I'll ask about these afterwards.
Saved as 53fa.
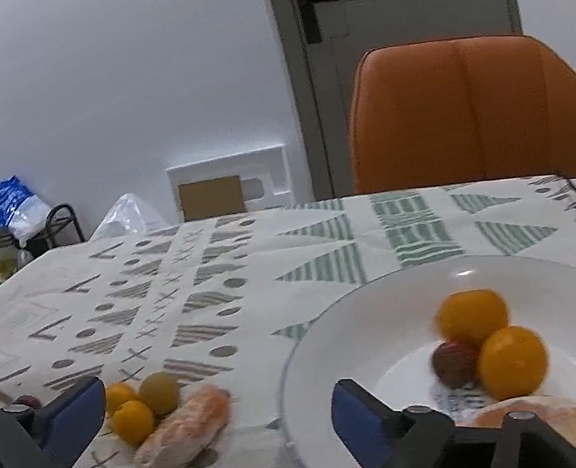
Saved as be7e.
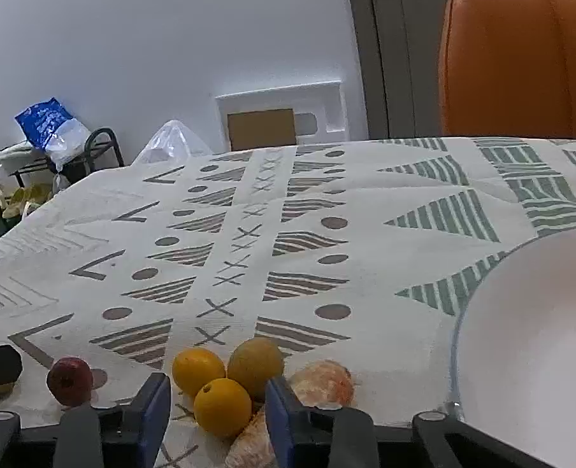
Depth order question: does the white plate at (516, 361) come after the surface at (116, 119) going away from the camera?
No.
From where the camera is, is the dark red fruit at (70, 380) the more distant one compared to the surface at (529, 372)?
Yes.
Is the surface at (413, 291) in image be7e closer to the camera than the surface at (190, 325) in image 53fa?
Yes.
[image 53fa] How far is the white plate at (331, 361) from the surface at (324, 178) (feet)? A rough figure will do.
5 feet.
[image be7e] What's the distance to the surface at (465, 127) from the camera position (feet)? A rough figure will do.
2 feet.
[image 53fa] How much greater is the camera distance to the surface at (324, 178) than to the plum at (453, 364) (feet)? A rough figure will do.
5 feet.
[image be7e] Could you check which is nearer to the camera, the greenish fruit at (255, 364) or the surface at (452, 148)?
The greenish fruit at (255, 364).
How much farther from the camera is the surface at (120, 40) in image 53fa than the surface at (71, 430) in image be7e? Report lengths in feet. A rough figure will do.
5 feet.
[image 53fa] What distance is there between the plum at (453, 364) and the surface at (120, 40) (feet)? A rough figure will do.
6 feet.
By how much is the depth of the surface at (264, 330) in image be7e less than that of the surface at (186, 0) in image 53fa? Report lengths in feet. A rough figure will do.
4 feet.
